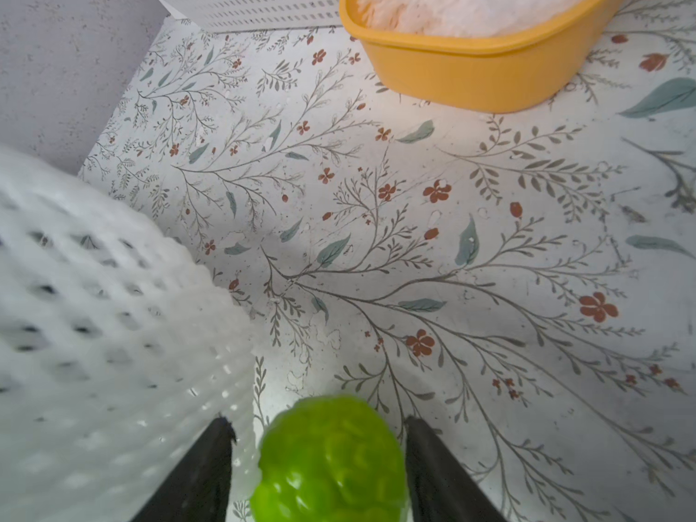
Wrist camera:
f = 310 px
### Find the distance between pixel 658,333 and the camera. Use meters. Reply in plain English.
Looking through the camera, pixel 658,333 is about 0.160 meters away.

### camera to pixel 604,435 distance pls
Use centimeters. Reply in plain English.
The camera is separated from pixel 604,435 by 15.5 centimeters.

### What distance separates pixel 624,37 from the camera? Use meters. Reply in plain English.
The range from the camera to pixel 624,37 is 0.207 meters.

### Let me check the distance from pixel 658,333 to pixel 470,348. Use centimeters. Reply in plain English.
The actual distance between pixel 658,333 and pixel 470,348 is close to 8.1 centimeters.

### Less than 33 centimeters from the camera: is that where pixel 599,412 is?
yes

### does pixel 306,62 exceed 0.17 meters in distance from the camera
yes

